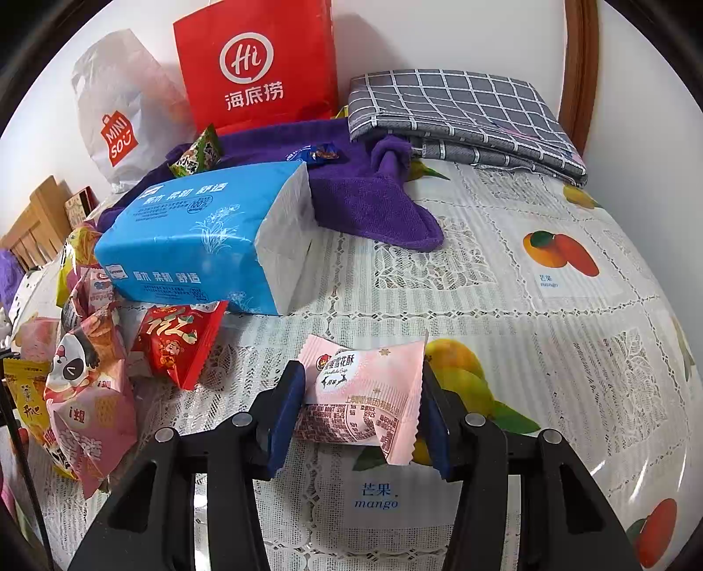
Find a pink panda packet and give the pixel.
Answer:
(87, 395)

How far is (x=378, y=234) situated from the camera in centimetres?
18.5

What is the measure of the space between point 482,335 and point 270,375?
112 millimetres

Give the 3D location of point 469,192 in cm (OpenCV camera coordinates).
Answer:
(11.0, -10.5, 23.4)

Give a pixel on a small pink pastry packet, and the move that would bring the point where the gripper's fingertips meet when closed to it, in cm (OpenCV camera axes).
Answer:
[364, 391], offset (0.1, -0.5, -4.0)

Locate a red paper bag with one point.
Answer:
(259, 66)

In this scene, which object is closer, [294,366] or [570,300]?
[294,366]

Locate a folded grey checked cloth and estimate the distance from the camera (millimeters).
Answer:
(462, 114), 277 millimeters

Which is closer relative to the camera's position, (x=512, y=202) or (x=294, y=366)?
(x=294, y=366)

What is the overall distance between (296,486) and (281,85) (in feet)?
1.390

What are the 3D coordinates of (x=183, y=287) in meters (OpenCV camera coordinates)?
(-0.105, -0.007, 0.140)

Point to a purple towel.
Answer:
(364, 197)

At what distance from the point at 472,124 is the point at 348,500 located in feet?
1.204

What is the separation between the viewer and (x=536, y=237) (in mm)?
188

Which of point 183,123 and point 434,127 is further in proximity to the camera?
point 183,123

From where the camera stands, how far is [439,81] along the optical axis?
1.050 feet

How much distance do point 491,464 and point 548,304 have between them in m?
0.134

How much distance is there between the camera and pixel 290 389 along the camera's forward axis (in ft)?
0.301

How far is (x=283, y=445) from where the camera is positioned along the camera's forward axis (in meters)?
0.073

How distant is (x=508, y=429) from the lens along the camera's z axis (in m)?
0.101

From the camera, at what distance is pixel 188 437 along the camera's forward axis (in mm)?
64

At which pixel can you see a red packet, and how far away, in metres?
[175, 343], 0.113 metres

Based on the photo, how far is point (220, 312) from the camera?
13.6cm
